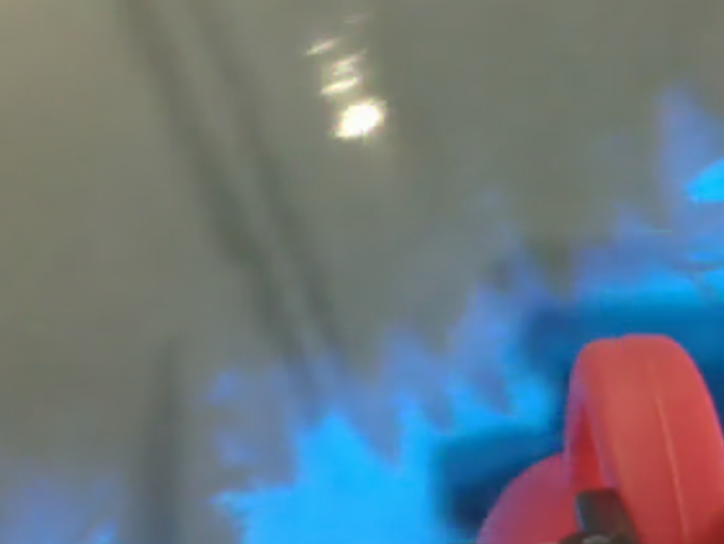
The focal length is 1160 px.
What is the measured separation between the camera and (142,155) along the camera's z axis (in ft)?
1.48

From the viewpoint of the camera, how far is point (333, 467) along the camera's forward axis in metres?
0.46

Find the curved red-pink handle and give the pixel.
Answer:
[655, 452]

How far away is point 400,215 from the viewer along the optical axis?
0.45m

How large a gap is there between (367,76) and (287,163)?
0.04 m

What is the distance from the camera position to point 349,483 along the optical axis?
45.9 cm

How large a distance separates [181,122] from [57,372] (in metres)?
0.11

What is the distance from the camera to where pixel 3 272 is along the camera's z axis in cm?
45.8

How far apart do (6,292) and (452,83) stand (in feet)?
0.61

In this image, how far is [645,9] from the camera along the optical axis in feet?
1.44

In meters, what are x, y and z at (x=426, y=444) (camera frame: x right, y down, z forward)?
(0.025, 0.068, 0.457)

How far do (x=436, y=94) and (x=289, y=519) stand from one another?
174mm

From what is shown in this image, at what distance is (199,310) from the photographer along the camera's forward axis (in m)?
0.46

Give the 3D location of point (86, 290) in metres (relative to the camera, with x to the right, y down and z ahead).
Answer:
(-0.104, 0.007, 0.457)

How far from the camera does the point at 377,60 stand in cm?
44.4
